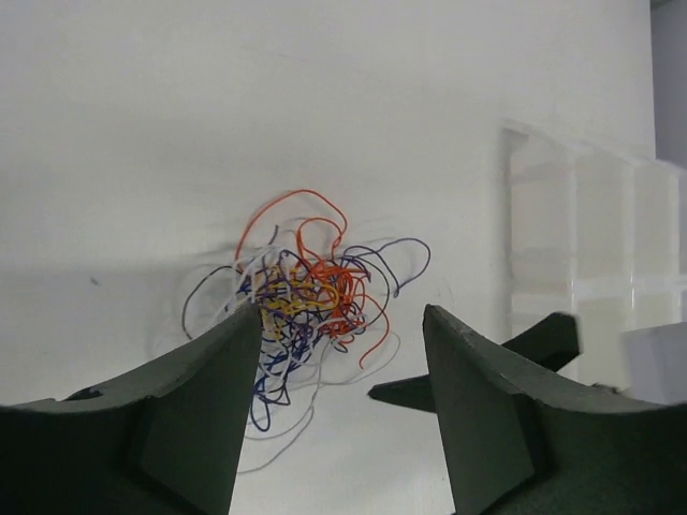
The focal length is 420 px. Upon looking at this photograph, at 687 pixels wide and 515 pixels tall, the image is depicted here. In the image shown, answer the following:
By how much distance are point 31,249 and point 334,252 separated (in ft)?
0.70

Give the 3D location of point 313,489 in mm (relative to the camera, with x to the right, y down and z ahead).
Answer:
(-27, 189, 351)

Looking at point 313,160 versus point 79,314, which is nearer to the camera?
point 79,314

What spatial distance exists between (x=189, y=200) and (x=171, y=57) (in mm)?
101

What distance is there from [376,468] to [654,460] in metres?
0.38

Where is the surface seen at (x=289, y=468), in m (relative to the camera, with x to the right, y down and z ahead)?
(-0.046, 0.166, 0.340)

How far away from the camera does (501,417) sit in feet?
0.24

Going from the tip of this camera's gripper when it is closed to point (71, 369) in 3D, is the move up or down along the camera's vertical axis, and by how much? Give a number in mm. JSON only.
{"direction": "down", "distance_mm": 49}

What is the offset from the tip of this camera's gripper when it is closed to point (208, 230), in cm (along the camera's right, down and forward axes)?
(-9.9, -4.2, 15.8)

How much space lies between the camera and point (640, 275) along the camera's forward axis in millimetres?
499

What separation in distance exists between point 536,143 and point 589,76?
22.8 cm

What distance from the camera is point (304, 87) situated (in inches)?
13.79

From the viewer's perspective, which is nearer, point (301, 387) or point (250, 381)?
point (250, 381)

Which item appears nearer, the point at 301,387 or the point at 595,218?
the point at 301,387

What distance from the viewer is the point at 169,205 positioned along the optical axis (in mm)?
294

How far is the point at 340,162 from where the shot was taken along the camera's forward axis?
368 millimetres

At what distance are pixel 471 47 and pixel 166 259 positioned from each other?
38.8cm

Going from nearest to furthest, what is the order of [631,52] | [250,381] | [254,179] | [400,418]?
[250,381]
[254,179]
[400,418]
[631,52]

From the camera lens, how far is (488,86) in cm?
47.2

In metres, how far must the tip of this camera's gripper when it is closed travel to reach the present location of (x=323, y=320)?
0.19

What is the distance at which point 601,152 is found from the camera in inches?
19.34

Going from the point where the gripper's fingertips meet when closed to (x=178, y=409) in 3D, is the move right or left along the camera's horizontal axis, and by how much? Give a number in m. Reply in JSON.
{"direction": "left", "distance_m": 0.028}

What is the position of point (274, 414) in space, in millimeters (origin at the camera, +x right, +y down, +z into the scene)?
(-57, 119, 333)

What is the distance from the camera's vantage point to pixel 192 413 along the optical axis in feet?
0.27

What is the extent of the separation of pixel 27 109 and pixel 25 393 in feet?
0.56

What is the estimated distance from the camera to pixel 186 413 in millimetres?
78

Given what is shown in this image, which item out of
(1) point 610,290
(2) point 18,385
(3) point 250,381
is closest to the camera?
(3) point 250,381
